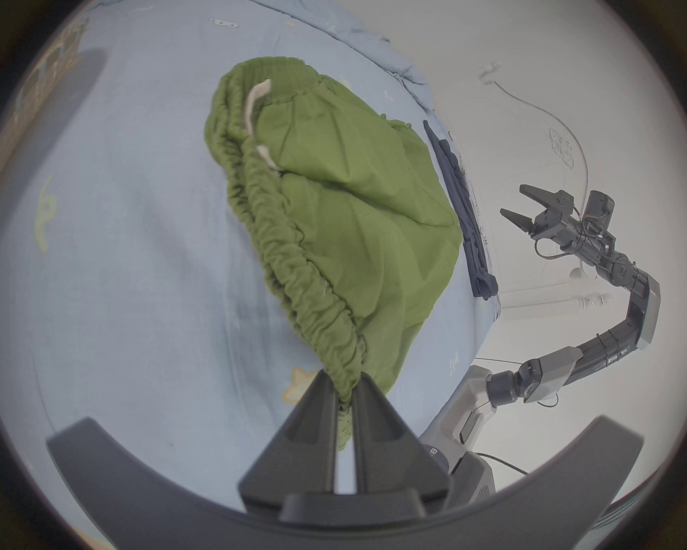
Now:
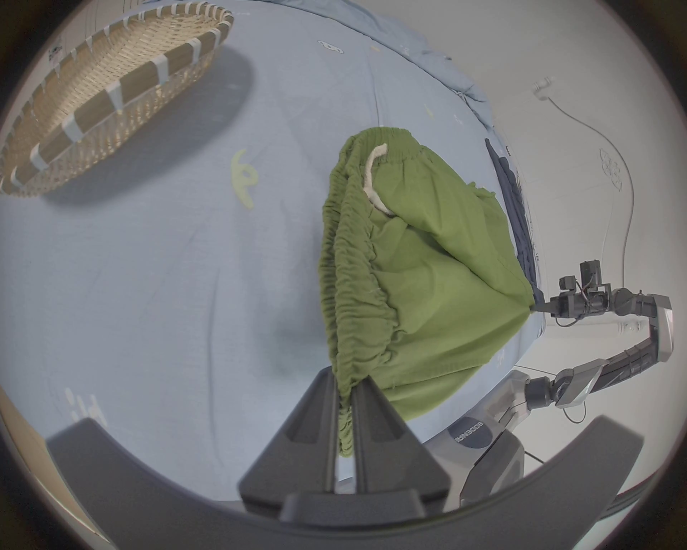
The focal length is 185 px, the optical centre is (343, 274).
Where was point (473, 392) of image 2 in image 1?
[421, 418]
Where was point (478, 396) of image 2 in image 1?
[429, 418]
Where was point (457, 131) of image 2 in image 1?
[385, 106]
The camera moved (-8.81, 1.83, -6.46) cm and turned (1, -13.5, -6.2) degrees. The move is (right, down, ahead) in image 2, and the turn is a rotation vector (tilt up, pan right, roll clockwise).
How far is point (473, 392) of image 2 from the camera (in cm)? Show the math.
Same point in image 1: (421, 418)
Lens distortion: too large to triangulate
Depth by eye ≈ 23.9 cm
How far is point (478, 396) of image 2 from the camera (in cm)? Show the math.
Same point in image 1: (429, 418)
Lens distortion: too large to triangulate
Depth by eye ≈ 24.9 cm
